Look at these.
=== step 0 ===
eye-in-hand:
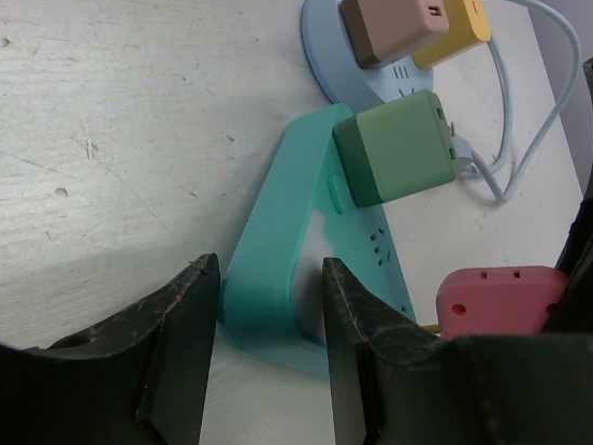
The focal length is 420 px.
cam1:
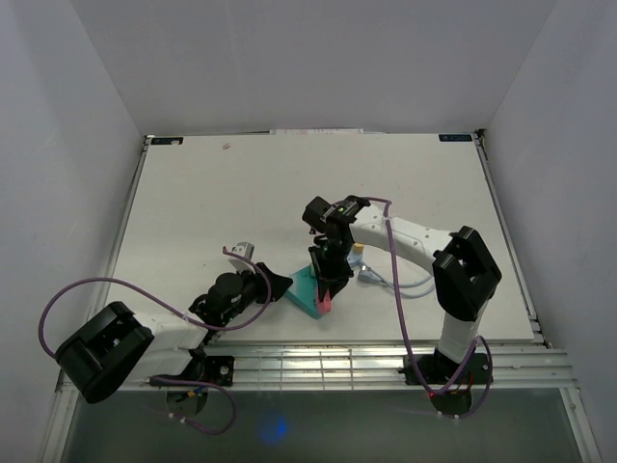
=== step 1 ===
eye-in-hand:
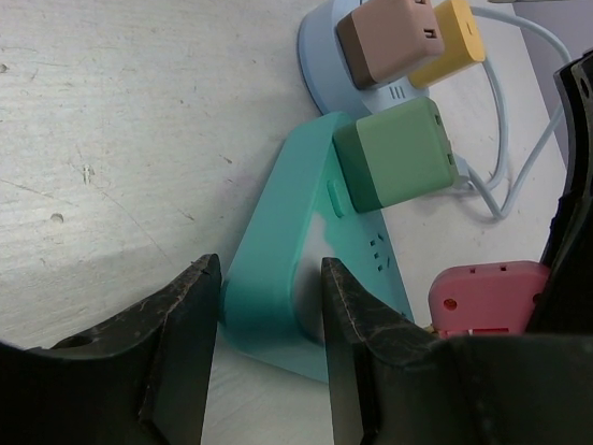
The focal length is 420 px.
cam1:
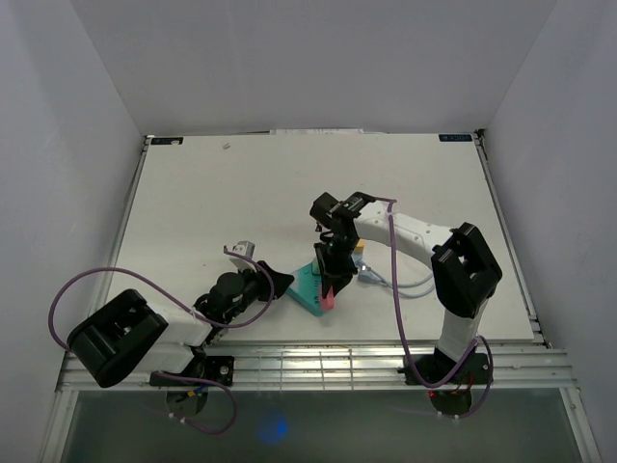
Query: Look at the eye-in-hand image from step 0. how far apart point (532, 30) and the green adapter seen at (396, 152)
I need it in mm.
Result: 555 mm
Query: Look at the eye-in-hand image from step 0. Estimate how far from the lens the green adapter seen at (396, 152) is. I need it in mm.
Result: 178 mm
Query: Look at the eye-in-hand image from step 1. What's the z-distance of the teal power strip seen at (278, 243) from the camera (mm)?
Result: 152 mm
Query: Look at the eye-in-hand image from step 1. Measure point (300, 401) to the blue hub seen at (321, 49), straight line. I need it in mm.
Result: 188 mm
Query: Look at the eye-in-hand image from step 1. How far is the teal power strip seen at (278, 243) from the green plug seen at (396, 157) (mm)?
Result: 70 mm
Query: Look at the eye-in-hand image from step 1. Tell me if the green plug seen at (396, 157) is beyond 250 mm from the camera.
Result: No
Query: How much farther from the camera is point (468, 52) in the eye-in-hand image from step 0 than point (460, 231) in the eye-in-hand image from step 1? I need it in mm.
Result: 74 mm
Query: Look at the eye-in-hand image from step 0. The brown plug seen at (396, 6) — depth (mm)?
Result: 209 mm
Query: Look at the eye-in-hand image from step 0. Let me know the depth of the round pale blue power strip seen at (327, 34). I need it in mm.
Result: 237 mm
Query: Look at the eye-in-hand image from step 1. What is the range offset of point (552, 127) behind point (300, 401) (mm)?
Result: 224 mm
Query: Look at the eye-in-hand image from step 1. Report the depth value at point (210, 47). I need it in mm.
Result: 209 mm
